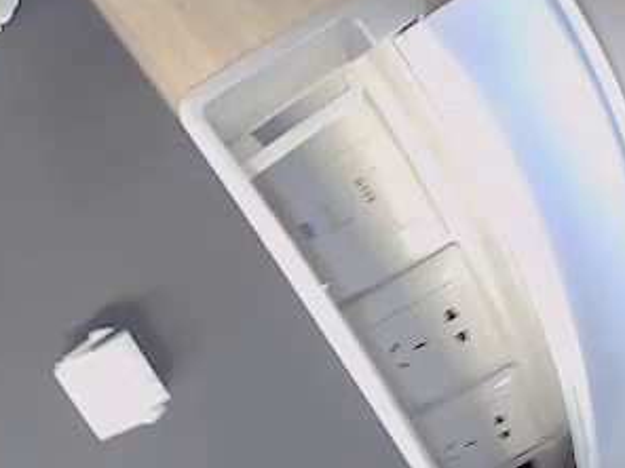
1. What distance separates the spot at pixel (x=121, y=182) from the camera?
Roughly 168 mm.
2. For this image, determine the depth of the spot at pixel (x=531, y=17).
Roughly 172 mm.
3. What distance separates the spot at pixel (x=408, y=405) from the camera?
Roughly 343 mm.
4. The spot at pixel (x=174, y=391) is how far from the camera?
Roughly 171 mm.
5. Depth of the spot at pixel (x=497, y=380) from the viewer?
Roughly 328 mm.
